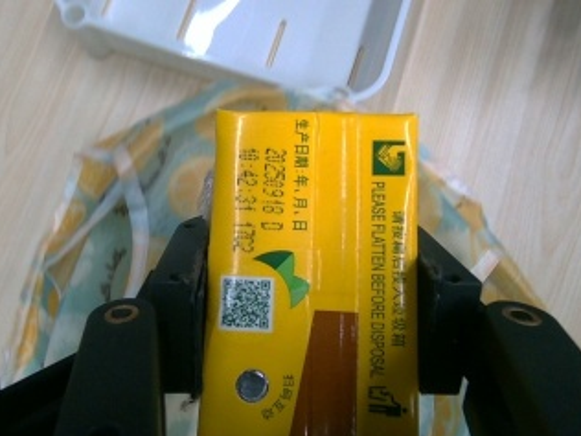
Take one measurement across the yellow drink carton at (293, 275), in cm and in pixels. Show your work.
Actual size ≈ 4.2 cm
Edges: (208, 275), (416, 275)
Apparent size = 416 - 208 = 208 px
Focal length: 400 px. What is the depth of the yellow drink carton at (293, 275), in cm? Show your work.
Distance = focal length * actual size / apparent size = 400 * 4.2 / 208 = 8.1 cm
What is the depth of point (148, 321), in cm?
6.8
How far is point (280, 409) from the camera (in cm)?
7.6
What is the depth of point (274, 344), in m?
0.08
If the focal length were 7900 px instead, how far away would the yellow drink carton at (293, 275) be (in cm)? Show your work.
Distance = focal length * actual size / apparent size = 7900 * 4.2 / 208 = 159.5 cm
